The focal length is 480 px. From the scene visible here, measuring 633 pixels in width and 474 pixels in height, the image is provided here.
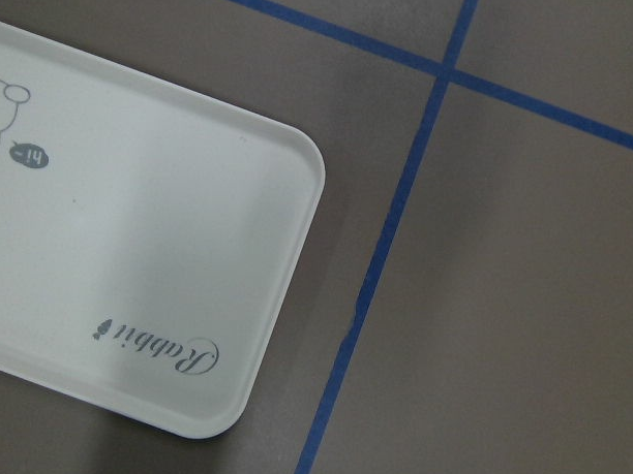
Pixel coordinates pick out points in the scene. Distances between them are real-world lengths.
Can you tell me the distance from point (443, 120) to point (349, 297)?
0.146 metres

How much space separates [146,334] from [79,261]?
0.070m

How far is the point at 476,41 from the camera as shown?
13.77 inches

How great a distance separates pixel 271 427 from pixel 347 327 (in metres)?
0.088

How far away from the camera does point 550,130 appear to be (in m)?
0.350

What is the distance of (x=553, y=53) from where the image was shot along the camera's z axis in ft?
1.152

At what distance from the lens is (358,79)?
34.7 centimetres

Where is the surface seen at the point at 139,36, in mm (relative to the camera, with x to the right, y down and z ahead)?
(-129, -146, 344)

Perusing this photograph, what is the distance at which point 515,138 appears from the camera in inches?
13.75

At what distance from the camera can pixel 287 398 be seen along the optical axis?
1.116ft

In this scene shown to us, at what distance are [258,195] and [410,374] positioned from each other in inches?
6.63

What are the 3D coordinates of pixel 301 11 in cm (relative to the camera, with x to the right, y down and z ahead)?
(-1.1, -16.5, 34.7)

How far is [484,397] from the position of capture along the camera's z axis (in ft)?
1.130

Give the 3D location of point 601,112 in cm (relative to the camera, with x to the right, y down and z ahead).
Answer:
(20.9, -9.2, 35.1)

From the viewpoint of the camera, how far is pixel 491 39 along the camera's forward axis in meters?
0.350

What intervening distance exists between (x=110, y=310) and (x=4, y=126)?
0.497 feet

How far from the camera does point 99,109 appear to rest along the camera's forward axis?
0.339m

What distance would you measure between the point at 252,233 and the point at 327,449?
163mm
